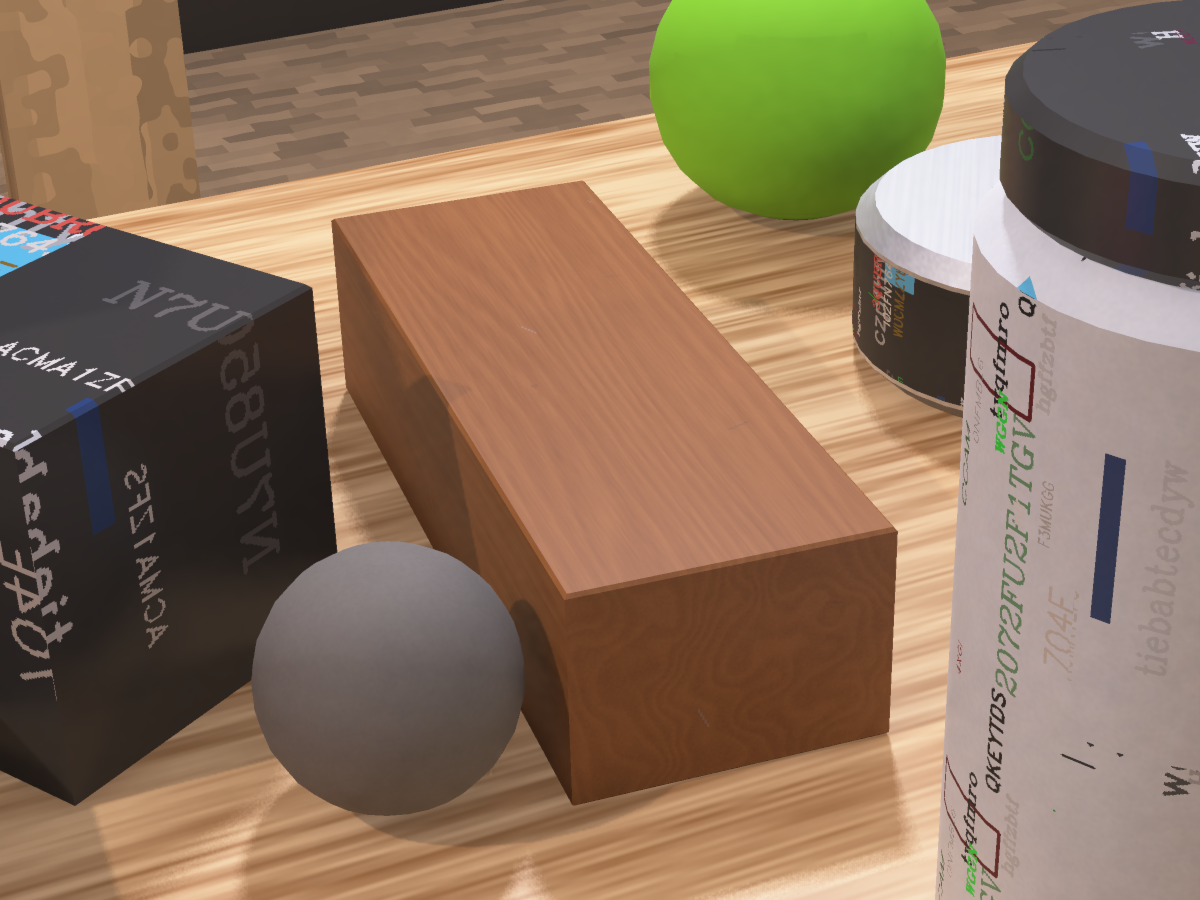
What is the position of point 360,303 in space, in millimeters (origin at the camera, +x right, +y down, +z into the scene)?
(-48, -29, 462)

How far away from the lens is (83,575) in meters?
0.357

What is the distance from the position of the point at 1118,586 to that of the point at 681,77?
0.294 meters

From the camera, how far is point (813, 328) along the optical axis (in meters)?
0.516

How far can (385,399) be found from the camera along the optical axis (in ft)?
1.492

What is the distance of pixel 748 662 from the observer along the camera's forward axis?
0.365 metres

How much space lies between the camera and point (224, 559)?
38.4 cm

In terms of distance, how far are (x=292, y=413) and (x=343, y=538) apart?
0.187ft

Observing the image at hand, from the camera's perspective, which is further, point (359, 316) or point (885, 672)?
point (359, 316)

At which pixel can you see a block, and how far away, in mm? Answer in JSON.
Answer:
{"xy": [616, 490], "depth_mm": 375}

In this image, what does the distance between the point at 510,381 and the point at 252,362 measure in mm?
52

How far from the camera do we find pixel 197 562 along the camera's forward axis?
1.242 feet

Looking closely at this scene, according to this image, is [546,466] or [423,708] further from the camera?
[546,466]

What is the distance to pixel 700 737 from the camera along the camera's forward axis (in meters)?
0.368

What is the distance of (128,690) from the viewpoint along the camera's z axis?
0.373 m

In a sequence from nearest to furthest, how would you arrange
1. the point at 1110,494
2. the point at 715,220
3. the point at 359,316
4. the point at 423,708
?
the point at 1110,494, the point at 423,708, the point at 359,316, the point at 715,220

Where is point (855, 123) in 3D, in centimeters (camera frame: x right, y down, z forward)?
(5.9, -7.5, 53.1)

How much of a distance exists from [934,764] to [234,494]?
123 mm
